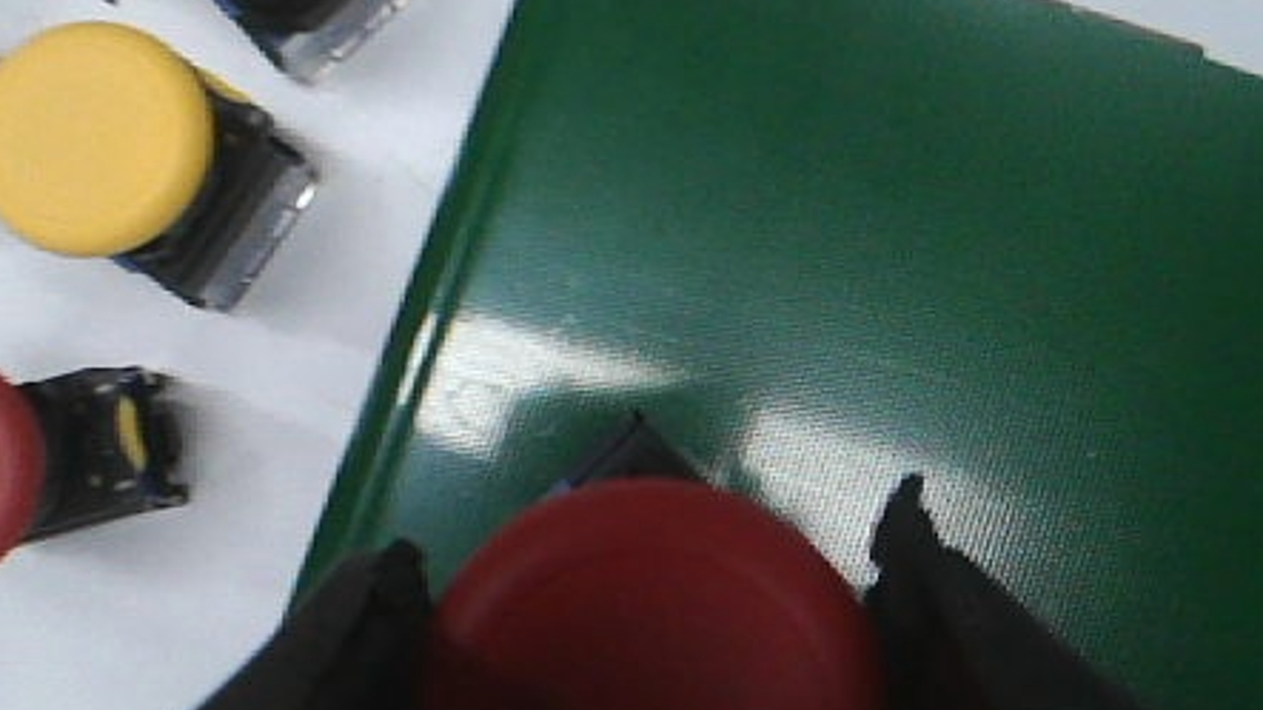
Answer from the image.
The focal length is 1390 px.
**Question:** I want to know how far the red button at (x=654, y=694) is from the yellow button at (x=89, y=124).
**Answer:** 6.3 inches

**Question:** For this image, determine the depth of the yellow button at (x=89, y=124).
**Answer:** 8.9 inches

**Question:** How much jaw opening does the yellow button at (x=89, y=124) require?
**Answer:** 1.5 inches

